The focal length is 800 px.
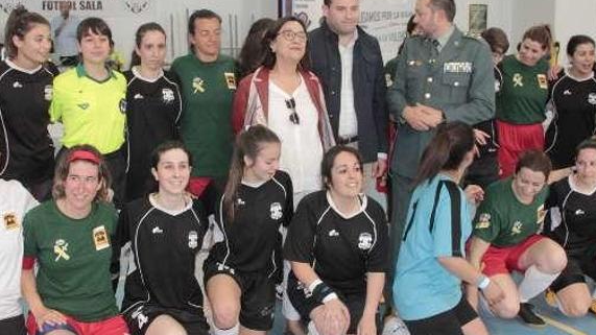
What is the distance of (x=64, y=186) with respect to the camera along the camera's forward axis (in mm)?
3696

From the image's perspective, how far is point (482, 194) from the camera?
5.17 metres

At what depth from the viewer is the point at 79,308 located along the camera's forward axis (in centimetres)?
373

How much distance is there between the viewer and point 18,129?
4.24 metres

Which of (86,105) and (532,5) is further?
(532,5)

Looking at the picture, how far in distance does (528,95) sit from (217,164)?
254cm

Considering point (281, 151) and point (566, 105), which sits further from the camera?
point (566, 105)

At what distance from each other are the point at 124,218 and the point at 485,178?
8.56 ft

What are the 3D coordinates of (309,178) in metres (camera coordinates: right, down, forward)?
(0.06, 0.06, 4.47)

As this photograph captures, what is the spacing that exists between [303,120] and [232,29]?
11.8 meters

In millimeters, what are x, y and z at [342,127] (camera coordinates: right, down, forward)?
(270, -239, 4850)

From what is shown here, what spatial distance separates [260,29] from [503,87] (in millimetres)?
2154

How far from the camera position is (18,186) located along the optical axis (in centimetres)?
373

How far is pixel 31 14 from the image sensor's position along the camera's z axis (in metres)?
4.28

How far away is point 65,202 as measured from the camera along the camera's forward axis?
12.2 ft

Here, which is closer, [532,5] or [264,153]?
[264,153]

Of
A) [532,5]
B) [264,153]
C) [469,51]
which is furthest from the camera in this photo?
[532,5]

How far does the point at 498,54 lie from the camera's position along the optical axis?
6294 millimetres

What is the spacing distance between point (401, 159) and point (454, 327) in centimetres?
121

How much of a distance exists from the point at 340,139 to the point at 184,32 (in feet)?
36.7

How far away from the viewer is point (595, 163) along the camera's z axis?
4.88 metres

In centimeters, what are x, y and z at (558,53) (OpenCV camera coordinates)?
(526, -230, 1646)

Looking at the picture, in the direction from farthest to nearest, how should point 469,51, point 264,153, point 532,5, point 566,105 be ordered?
point 532,5
point 566,105
point 469,51
point 264,153
